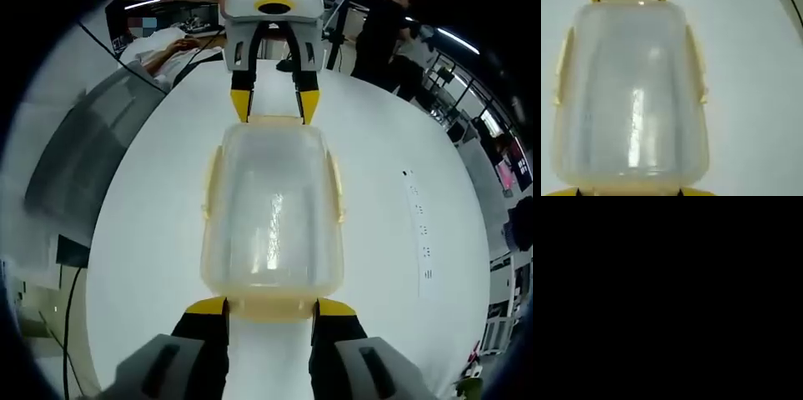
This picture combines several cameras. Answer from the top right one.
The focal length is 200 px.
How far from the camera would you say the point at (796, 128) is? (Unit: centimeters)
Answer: The depth is 24.0 cm.
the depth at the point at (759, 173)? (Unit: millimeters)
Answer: 211 mm or so.
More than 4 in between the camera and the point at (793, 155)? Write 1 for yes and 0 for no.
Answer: 1
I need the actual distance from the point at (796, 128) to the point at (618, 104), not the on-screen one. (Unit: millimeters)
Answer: About 246 mm, straight-line.
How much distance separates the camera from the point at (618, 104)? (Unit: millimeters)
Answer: Close to 202 mm.
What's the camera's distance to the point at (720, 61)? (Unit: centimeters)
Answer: About 26.5 cm from the camera.
